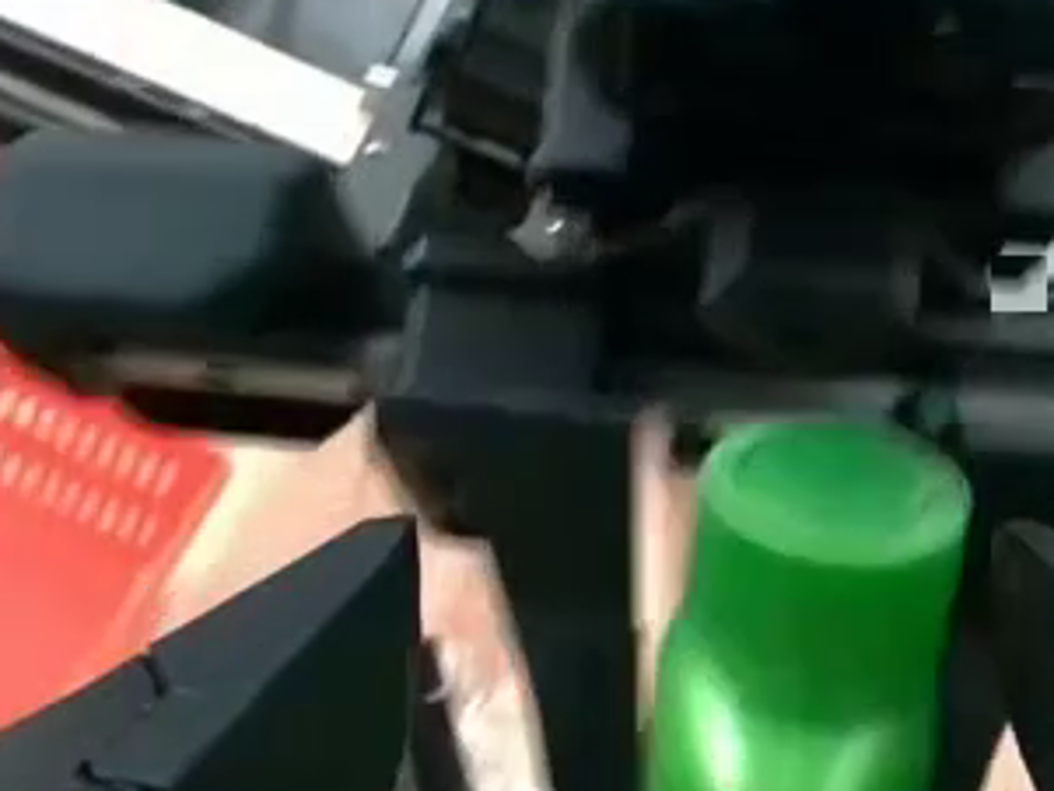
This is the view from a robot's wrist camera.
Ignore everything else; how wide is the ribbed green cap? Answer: Somewhere near 2.3 centimetres.
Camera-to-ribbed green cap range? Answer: 10.1 centimetres, roughly.
